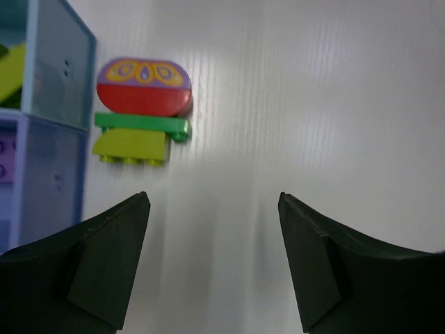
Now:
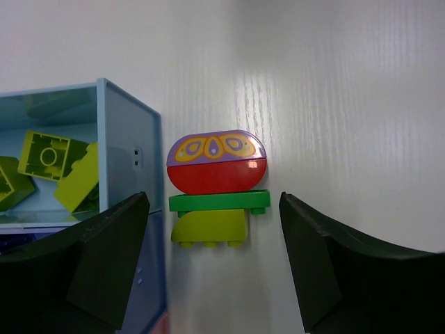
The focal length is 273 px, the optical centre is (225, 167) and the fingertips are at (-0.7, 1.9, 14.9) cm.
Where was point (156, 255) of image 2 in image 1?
[76, 168]
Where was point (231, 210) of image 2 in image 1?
[153, 131]
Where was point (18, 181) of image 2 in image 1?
out of view
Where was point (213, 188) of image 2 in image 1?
[139, 109]
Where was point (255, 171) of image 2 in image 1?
[180, 100]
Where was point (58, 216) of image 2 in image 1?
out of view
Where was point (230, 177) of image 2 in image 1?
[156, 101]
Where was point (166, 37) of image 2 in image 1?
out of view
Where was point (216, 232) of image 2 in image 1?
[137, 149]
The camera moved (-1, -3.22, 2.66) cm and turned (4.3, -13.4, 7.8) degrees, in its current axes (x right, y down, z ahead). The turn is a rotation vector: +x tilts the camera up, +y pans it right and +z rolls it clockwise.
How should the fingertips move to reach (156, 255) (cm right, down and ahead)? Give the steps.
In image 1: (76, 168)
Lens distortion: small
Corrected for the turn = (76, 168) rotated by (-4.3, 13.4, -7.8) degrees = (153, 202)
Parallax in y = 202 - 255 = -53 px
Pixels from centre = 202 - 167 = 35 px
Depth = (focal length * move down - pixels from centre * move ahead) / parallax = (273 * (-3.22) - 35 * 2.66) / (-53) = (-879.06 - 93.1) / (-53) = -972.16 / (-53) = 18.3 cm
Right of the camera = (x - centre x) * depth / focal length = (156 - 225) * 18.3 / 273 = -4.6 cm
Down from the camera = (y - centre y) * depth / focal length = (255 - 167) * 18.3 / 273 = 5.9 cm
Offset = (right, down, depth) - fingertips = (-4.6, 5.9, 18.3) - (-0.7, 1.9, 14.9) = (-3.9, 4.0, 3.4) cm
Is that point where the fingertips would close? no
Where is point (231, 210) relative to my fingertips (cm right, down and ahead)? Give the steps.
In image 1: (153, 131)
Lens distortion: small
Corrected for the turn = (153, 131) rotated by (-4.3, 13.4, -7.8) degrees = (216, 158)
Parallax in y = 158 - 210 = -52 px
Pixels from centre = 158 - 167 = -9 px
Depth = (focal length * move down - pixels from centre * move ahead) / parallax = (273 * (-3.22) - (-9) * 2.66) / (-52) = (-879.06 - (-23.94)) / (-52) = -855.12 / (-52) = 16.4 cm
Right of the camera = (x - centre x) * depth / focal length = (231 - 225) * 16.4 / 273 = 0.4 cm
Down from the camera = (y - centre y) * depth / focal length = (210 - 167) * 16.4 / 273 = 2.6 cm
Offset = (right, down, depth) - fingertips = (0.4, 2.6, 16.4) - (-0.7, 1.9, 14.9) = (1.1, 0.7, 1.5) cm
Is that point where the fingertips would close? maybe
